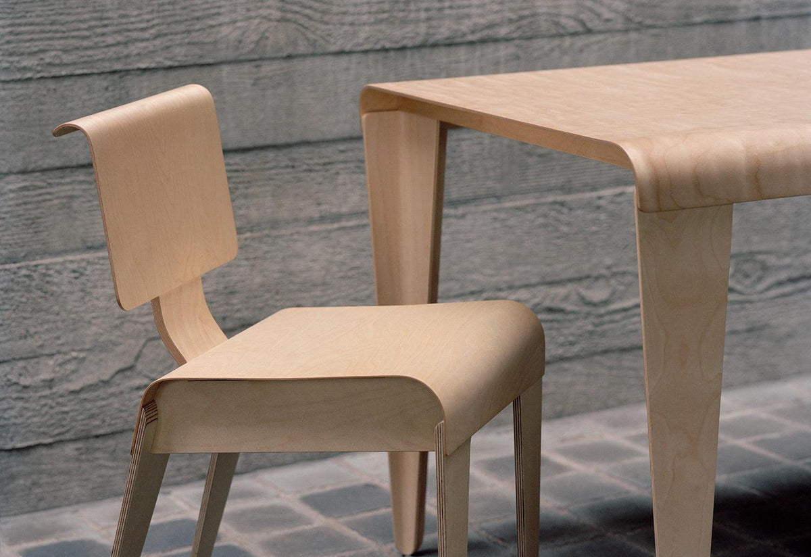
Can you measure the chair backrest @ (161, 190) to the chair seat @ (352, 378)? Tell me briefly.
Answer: 0.37 m
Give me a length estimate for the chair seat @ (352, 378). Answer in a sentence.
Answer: It comes to about 0.46 m.
